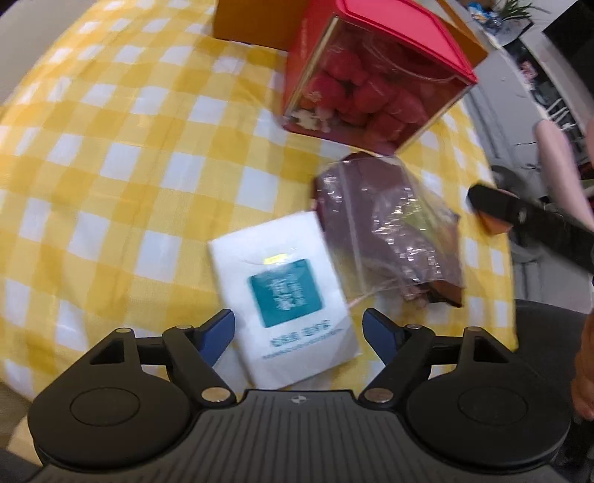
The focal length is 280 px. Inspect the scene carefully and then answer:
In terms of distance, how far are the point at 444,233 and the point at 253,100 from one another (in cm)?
18.8

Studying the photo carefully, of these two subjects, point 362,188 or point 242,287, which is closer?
point 242,287

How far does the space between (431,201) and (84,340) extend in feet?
0.87

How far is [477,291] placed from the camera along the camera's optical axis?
23.8cm

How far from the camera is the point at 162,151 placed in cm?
17.6

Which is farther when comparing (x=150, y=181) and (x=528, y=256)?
(x=528, y=256)

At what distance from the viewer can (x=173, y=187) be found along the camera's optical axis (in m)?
0.17

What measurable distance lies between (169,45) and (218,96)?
0.10 metres

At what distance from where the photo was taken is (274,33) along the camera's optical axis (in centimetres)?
22.1

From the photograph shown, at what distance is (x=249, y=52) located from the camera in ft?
0.75

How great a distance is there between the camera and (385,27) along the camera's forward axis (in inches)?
4.77

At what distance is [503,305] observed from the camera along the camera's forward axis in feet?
0.82

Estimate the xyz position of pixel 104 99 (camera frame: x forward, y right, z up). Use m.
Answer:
(0.169, -0.166, 0.127)

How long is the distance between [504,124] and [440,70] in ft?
5.43

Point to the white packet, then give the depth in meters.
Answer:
(282, 297), 0.158 meters

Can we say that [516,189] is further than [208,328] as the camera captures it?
Yes

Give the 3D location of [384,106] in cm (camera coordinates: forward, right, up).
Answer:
(18.6, 6.6, 10.8)

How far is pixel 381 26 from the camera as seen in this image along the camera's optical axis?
0.394ft
